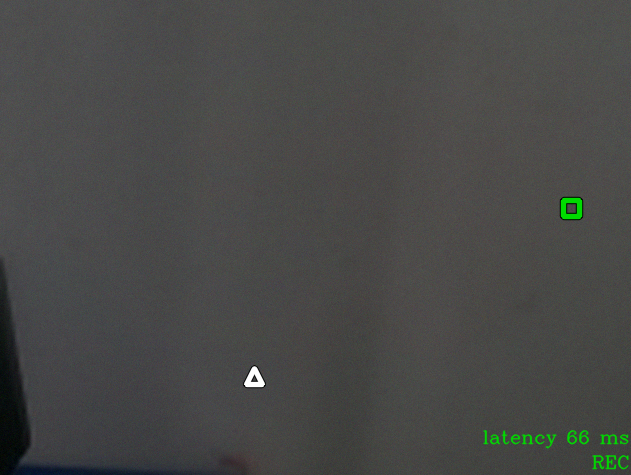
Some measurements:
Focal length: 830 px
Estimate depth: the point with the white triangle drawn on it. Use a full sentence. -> Measured from the camera, the point with the white triangle drawn on it is 0.25 m away.
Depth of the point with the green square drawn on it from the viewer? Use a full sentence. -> Relative to the camera, the point with the green square drawn on it sits at a depth of 0.24 m.
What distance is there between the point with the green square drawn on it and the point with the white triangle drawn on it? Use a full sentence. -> A string stretched from the point with the green square drawn on it to the point with the white triangle drawn on it would measure 0.11 m.
